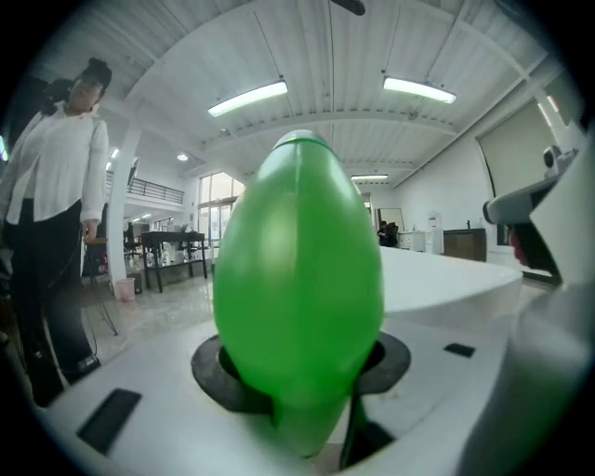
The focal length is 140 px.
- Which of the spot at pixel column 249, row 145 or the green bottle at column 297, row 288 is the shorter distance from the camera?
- the green bottle at column 297, row 288
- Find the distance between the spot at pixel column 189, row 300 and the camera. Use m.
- about 1.386m
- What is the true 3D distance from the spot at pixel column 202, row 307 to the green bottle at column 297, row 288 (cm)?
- about 177.1cm
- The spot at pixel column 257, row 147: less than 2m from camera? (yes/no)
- no
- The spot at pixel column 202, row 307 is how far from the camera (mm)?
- about 1269mm
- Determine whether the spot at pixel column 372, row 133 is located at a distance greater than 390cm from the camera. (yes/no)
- no
